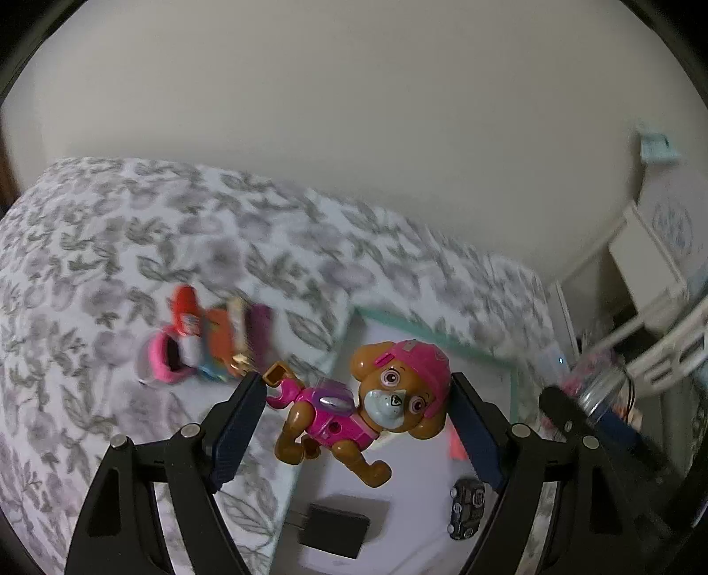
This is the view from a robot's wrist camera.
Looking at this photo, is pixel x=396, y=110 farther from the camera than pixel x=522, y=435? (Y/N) Y
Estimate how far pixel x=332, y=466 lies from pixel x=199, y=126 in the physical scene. About 52.0 centimetres
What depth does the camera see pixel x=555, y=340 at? About 38.9 centimetres
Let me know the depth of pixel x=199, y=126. About 33.3 centimetres
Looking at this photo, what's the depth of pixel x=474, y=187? About 37.5 centimetres
